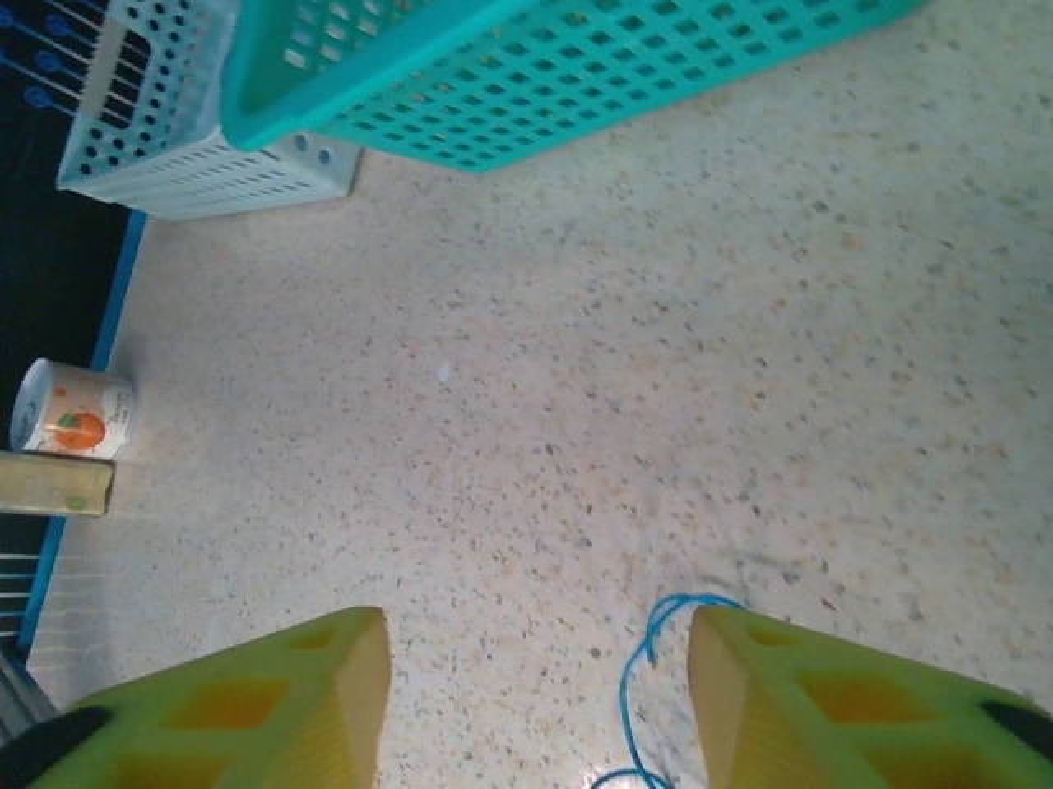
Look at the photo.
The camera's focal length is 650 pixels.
Before I go further, how long is the small can at pixel (x=71, y=410), in metres? Leave out the unit.
0.09
Which is nearest the camera out of the teal basket at pixel (x=454, y=83) and the small can at pixel (x=71, y=410)?
teal basket
Check whether the small can at pixel (x=71, y=410) measures more than 0.03 meters from side to side. Reply YES or NO.
YES
